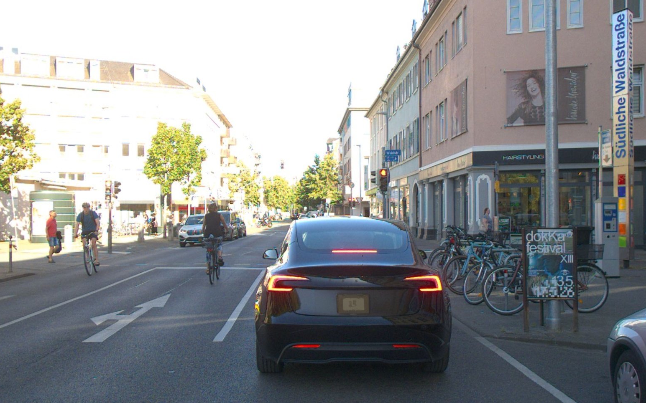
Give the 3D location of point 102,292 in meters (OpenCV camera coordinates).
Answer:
(-4.43, 1.75, 13.58)

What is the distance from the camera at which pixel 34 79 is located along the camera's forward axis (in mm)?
77629

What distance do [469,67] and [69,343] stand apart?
2327 cm

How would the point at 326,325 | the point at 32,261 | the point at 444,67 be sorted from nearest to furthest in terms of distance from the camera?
the point at 326,325 → the point at 32,261 → the point at 444,67

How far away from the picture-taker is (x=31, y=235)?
3640 cm

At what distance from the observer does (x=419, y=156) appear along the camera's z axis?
4065cm

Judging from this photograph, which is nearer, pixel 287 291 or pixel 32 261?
pixel 287 291

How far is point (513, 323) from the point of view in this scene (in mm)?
9142

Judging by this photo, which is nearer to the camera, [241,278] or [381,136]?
[241,278]

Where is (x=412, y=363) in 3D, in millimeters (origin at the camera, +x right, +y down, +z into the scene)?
(857, 1488, 6476)

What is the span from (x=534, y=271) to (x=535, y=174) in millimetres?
21678

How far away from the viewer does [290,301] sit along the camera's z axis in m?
5.90

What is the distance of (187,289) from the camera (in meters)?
13.7

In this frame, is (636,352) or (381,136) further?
(381,136)

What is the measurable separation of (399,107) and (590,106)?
23.1 m

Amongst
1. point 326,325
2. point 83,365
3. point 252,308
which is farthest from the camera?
point 252,308

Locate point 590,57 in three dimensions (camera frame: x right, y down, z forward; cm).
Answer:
(1033, -532, 2601)

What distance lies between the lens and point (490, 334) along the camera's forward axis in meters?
8.44

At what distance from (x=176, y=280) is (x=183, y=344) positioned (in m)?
8.00

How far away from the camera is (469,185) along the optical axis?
2780 centimetres

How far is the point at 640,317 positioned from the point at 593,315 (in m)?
4.98

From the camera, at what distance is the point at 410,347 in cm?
568

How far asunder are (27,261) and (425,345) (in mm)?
20853
